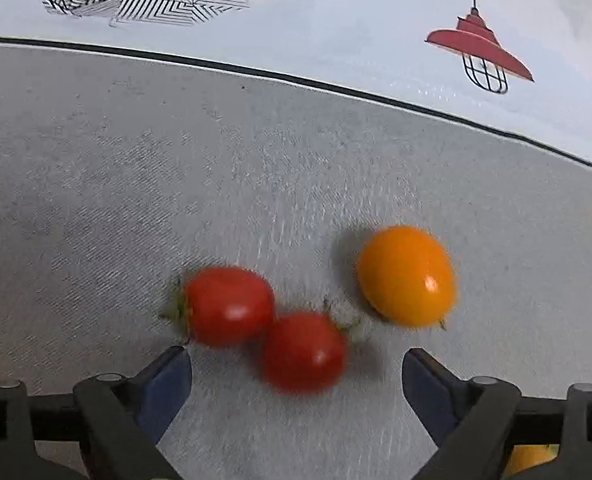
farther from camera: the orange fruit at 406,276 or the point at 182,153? point at 182,153
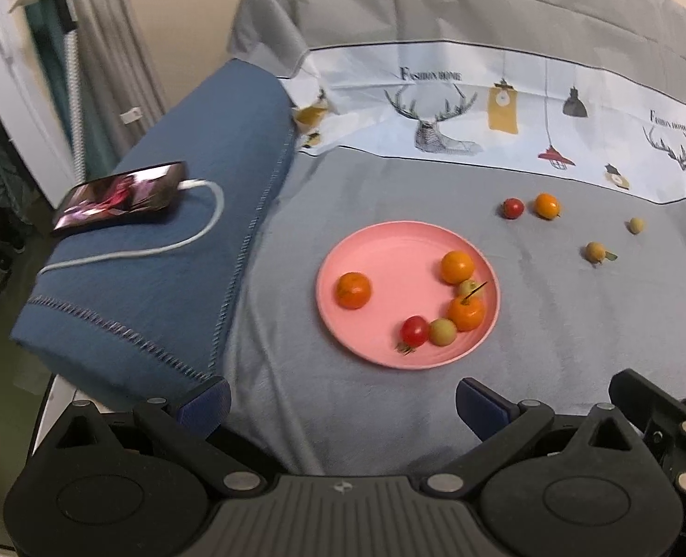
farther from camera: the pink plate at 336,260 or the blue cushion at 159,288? pink plate
